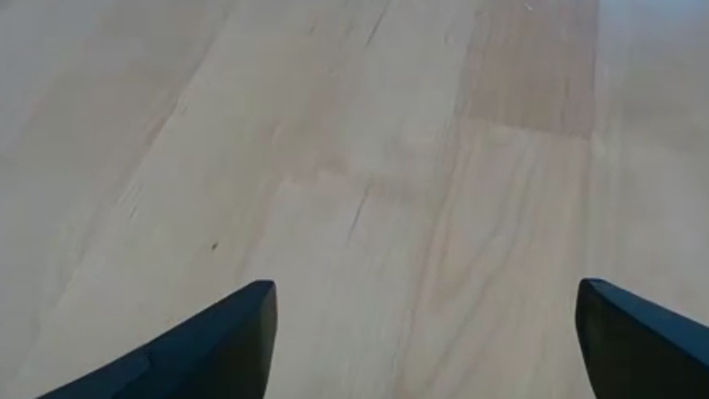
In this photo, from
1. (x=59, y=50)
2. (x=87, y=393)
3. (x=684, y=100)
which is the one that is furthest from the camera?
(x=59, y=50)

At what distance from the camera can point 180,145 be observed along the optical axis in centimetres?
18.2

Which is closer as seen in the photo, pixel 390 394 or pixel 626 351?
pixel 626 351

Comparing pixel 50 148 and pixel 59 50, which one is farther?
pixel 59 50

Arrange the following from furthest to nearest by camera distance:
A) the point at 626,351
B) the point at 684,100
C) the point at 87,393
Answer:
1. the point at 684,100
2. the point at 626,351
3. the point at 87,393

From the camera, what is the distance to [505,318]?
0.147 m

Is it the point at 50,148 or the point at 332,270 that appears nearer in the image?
the point at 332,270

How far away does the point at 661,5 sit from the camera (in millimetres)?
215

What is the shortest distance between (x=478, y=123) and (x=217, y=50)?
0.335ft

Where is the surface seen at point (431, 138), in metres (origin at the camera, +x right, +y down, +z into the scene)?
(0.026, -0.020, 0.181)

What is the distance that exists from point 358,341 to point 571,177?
0.285 feet

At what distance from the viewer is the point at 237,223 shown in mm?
166

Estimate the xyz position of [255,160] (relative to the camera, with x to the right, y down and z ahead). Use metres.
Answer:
(-0.032, -0.013, 0.179)

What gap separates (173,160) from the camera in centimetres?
17.9

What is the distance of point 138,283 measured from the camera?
15.6 cm

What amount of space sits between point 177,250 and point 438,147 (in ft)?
0.291

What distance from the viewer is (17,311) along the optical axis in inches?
5.99

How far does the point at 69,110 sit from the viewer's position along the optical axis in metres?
0.192

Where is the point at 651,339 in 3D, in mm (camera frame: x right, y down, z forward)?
(44, 21, 78)

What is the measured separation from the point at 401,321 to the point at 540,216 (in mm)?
55

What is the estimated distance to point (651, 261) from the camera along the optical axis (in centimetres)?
15.5

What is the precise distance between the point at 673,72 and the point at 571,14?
4.5 centimetres

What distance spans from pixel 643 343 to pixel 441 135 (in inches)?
4.39
